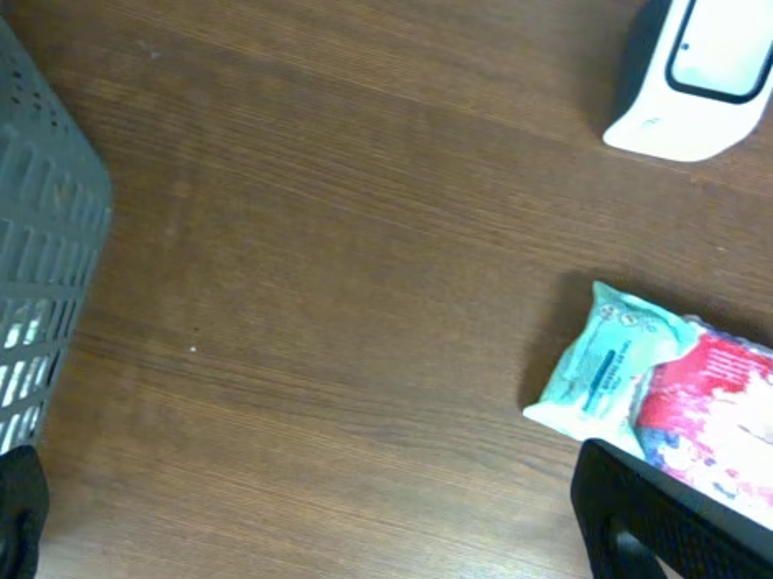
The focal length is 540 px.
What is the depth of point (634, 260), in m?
0.44
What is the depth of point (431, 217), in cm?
43.9
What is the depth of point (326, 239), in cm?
43.5
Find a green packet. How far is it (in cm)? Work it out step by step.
Location: (635, 338)
Edge pixels: (580, 440), (645, 301)
Size in pixels = √((645 - 580)² + (440 - 301)²) = 153 px
Real size ≈ 11.7 cm
Distance = focal length × real size / size in pixels = 540 × 11.7 / 153 = 41.3 cm
